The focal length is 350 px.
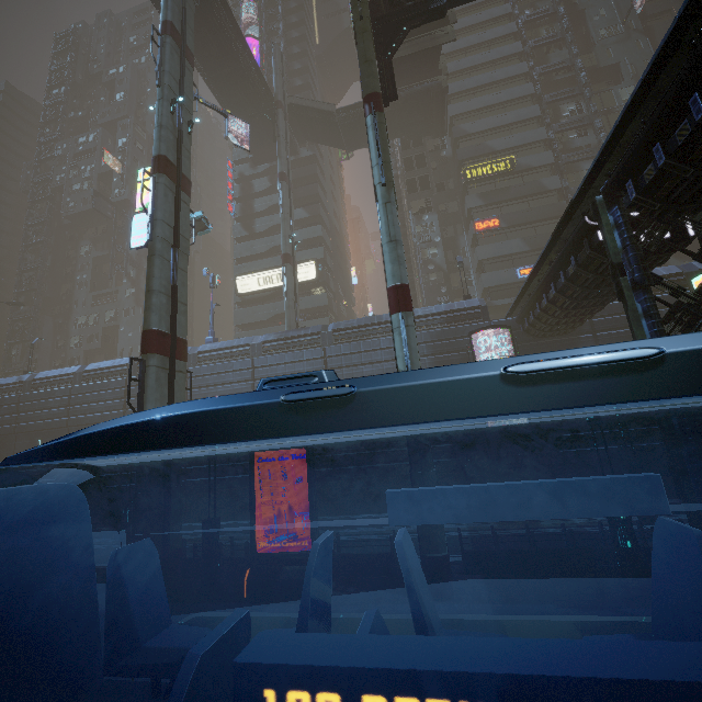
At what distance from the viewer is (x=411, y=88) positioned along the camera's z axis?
35.7 m

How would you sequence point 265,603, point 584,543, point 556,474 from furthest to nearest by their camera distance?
point 556,474 > point 584,543 > point 265,603

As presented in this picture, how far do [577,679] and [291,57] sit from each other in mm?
66831

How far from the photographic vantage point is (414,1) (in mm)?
17062

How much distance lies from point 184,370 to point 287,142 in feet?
101

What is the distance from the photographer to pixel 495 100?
1526 inches

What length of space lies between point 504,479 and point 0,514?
2394cm

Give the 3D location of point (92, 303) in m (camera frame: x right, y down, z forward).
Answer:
(-38.75, -7.16, 52.66)

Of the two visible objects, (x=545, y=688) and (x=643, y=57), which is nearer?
(x=545, y=688)

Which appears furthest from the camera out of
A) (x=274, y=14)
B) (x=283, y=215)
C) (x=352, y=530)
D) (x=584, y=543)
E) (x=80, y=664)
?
(x=274, y=14)

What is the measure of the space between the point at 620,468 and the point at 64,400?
43.1 metres

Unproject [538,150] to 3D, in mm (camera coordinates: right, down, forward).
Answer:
(19531, -20906, 36656)

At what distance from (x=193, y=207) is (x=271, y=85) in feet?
91.3

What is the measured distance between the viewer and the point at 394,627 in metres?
2.61

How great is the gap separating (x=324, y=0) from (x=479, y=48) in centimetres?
3330

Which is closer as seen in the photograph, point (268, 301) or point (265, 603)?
point (265, 603)

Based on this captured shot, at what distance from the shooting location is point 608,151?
32.8 feet

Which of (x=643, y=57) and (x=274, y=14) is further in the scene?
(x=274, y=14)

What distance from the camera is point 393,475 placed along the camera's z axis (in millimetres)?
23484

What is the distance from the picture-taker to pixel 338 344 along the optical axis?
1045 inches

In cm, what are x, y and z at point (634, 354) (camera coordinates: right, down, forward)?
(117, 2, 145)

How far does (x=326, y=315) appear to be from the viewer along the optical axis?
41.5m

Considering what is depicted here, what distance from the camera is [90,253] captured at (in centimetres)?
5503
